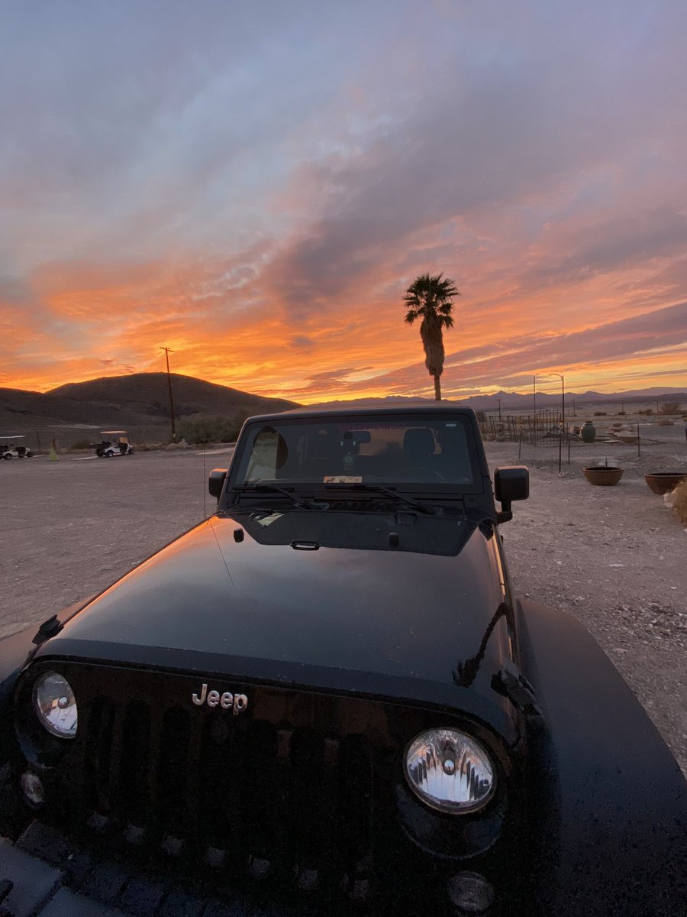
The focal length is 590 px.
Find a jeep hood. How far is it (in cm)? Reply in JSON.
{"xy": [315, 605], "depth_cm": 189.4}
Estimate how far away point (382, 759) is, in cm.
153.4
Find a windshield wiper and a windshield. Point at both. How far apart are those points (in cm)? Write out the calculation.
Windshield wiper: pixel (385, 492), depth ≈ 285.3 cm
Windshield: pixel (359, 450), depth ≈ 318.0 cm
Difference across the image ≈ 24.0 cm
Depth difference = 318.0 - 285.3 = 32.7 cm
Total distance = √(difference across the image² + depth difference²) = √(24.0² + 32.7²) = 40.6 cm
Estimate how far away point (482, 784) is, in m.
1.524
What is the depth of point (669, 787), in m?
1.603
